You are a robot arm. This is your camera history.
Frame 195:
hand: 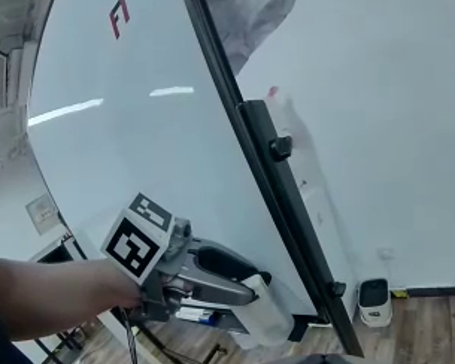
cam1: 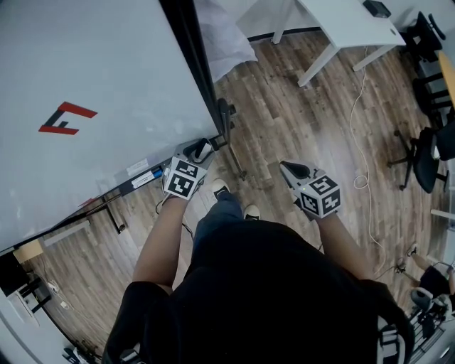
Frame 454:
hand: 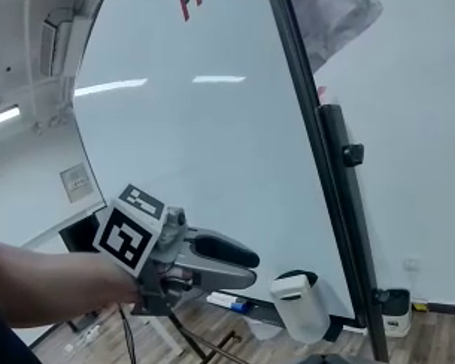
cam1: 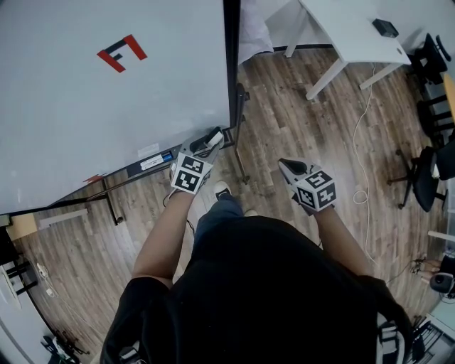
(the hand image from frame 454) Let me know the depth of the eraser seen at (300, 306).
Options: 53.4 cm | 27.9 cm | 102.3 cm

27.9 cm

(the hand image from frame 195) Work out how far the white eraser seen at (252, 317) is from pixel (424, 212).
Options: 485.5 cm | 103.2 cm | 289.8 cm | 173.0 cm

103.2 cm

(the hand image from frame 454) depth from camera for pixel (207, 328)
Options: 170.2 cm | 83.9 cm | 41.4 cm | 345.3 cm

170.2 cm

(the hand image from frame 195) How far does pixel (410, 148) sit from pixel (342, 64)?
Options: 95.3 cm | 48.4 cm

48.4 cm

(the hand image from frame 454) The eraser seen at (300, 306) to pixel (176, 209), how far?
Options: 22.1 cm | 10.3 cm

22.1 cm

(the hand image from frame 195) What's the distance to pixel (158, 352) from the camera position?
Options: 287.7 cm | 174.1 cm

174.1 cm

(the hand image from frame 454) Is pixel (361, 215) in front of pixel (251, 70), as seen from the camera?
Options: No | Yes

Yes

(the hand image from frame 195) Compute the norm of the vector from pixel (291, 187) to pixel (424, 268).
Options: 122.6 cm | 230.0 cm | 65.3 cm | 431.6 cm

122.6 cm

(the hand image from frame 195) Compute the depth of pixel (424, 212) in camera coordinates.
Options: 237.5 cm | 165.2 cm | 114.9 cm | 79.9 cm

79.9 cm

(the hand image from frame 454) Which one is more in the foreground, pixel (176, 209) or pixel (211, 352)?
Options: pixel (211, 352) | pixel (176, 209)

pixel (176, 209)

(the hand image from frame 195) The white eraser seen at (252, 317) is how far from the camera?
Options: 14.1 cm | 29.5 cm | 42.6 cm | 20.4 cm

29.5 cm

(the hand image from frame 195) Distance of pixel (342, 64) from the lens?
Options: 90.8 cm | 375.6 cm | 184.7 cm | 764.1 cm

90.8 cm

